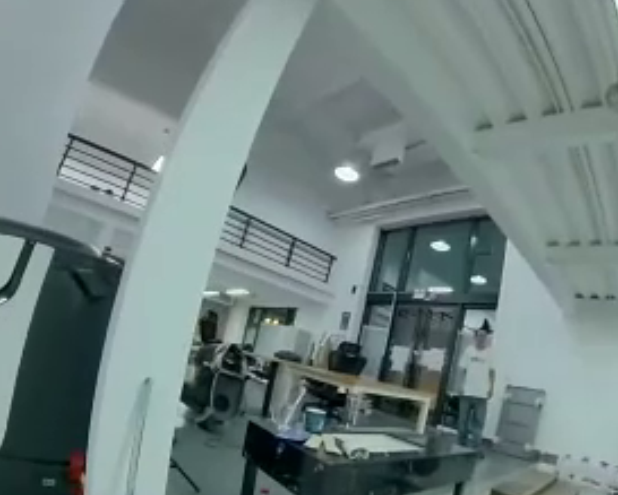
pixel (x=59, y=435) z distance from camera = 0.97 meters.
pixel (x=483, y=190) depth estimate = 2.39 meters.
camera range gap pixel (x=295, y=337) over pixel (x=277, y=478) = 6.36 meters.
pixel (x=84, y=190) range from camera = 5.40 meters.
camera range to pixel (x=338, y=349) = 4.00 meters.
